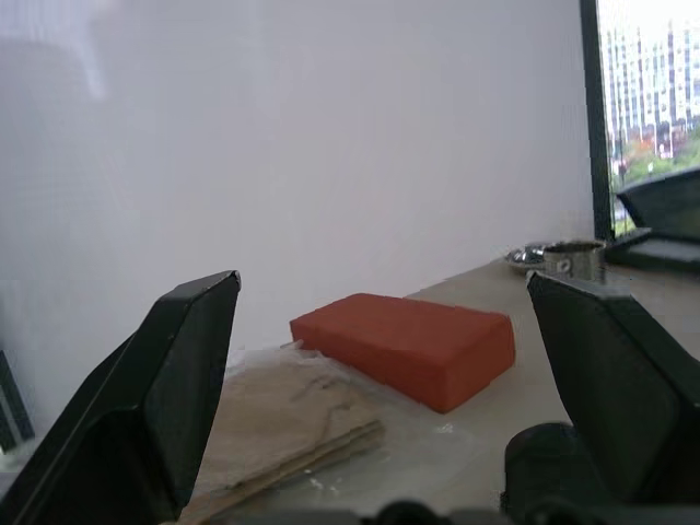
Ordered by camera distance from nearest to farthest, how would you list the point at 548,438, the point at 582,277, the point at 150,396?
1. the point at 150,396
2. the point at 548,438
3. the point at 582,277

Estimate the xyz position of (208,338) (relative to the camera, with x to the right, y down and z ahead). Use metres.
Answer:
(-0.027, 0.014, 0.083)

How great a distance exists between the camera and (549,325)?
0.311ft

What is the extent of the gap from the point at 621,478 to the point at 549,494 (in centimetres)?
13.4

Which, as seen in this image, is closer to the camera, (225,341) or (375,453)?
(225,341)

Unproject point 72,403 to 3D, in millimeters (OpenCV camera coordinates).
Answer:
(-40, 20, 61)

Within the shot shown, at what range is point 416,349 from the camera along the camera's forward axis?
1.255ft

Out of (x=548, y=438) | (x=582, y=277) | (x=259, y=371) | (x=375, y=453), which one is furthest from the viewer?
(x=582, y=277)

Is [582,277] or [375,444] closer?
[375,444]

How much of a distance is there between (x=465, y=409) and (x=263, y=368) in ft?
0.67

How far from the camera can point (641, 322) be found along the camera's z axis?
71 mm

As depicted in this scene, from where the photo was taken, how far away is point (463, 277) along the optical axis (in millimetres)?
741

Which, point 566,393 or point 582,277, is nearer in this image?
point 566,393

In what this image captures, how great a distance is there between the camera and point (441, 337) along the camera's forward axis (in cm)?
39.8

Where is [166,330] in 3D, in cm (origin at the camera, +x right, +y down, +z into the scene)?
(-3.0, 1.1, 6.9)

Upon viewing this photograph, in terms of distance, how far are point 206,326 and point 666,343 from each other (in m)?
0.08

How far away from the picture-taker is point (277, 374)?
1.367ft

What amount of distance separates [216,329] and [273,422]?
27.7 cm

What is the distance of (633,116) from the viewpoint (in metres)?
1.10

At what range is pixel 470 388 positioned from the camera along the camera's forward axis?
15.00 inches

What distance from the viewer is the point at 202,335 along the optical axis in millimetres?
79

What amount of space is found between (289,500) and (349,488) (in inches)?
1.60

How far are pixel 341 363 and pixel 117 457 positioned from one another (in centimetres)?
40.0
